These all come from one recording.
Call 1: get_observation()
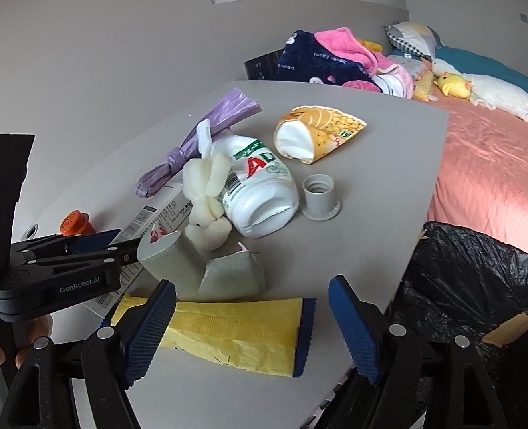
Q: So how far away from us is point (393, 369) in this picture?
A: About 5.3 cm.
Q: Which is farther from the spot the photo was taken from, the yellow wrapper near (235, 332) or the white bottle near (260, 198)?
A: The white bottle.
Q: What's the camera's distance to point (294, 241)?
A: About 18.1 cm.
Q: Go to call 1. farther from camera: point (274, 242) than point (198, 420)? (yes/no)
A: Yes.
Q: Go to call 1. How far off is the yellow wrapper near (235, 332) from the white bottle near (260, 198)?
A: About 8.8 cm.
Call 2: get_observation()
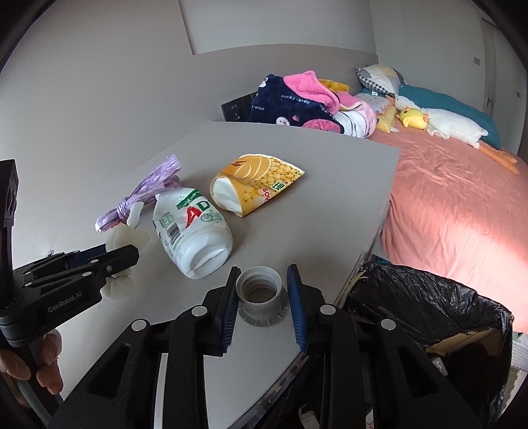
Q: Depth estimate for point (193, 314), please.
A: About 7.3 cm.
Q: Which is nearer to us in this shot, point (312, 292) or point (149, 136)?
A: Point (312, 292).
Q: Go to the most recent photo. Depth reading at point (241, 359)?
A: About 11.7 cm.
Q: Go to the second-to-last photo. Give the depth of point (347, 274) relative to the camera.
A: About 15.3 cm.
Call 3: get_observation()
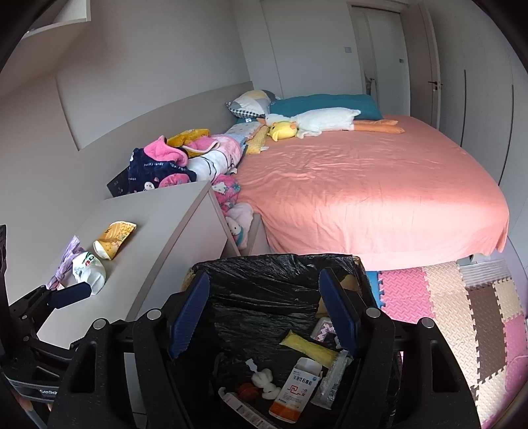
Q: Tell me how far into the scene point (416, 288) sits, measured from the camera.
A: About 78.2 cm.
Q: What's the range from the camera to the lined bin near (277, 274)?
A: About 35.3 cm.
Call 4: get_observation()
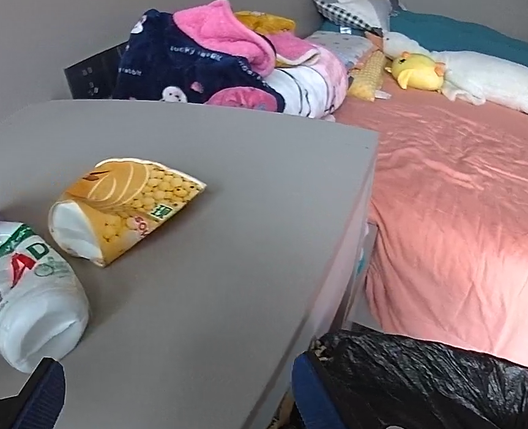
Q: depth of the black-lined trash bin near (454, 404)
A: About 25.6 cm.
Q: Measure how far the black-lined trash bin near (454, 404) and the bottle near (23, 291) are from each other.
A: About 32.2 cm.
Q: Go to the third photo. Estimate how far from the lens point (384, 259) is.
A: About 83.5 cm.
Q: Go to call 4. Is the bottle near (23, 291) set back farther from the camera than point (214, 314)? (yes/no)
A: No.
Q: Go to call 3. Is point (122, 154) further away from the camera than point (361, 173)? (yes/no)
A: No.
